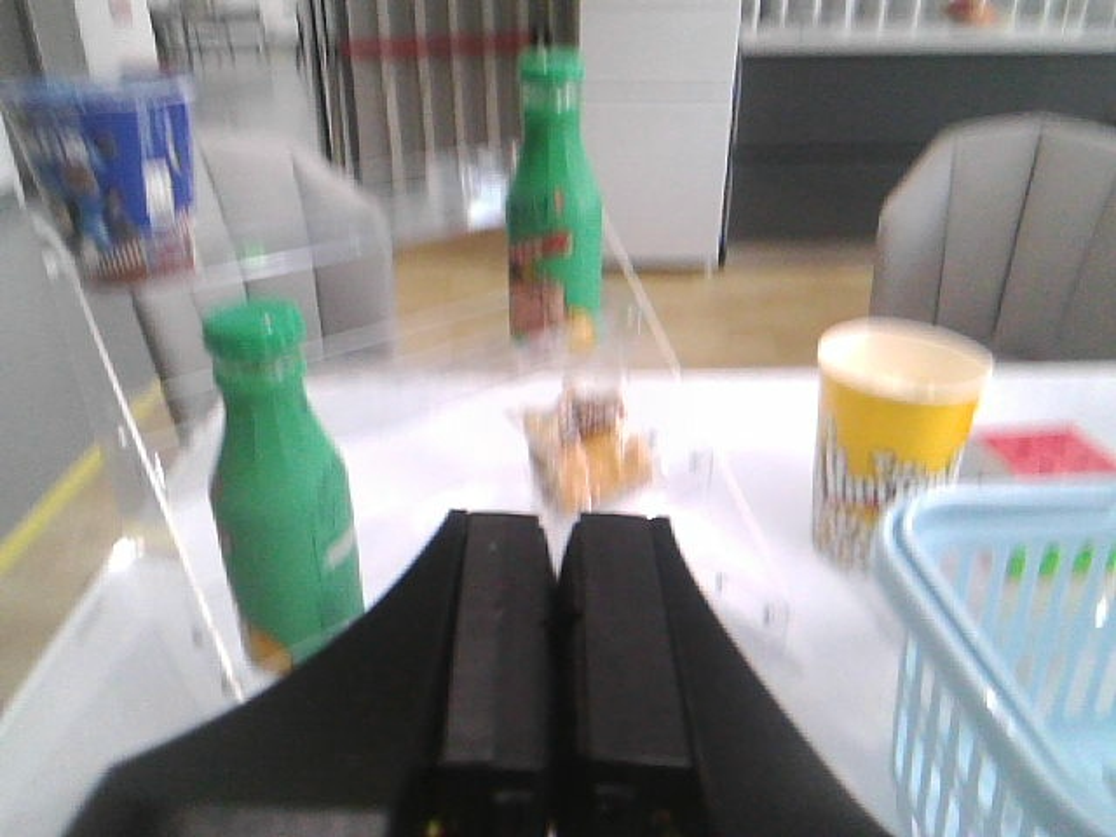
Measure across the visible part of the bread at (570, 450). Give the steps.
Physical size ≈ 7.3 cm
Edges: (532, 465), (632, 427)
Apparent size = √((632 − 532)² + (465 − 427)²) = 107 px
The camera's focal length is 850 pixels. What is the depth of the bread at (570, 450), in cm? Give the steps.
Distance from the camera = focal length × physical size ÷ apparent size = 850 × 7.3 ÷ 107 = 58.0 cm
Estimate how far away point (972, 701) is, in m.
0.341
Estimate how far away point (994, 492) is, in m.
0.456
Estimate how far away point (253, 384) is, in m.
0.381
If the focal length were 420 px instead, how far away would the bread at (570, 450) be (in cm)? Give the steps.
Distance from the camera = focal length × physical size ÷ apparent size = 420 × 7.3 ÷ 107 = 28.7 cm
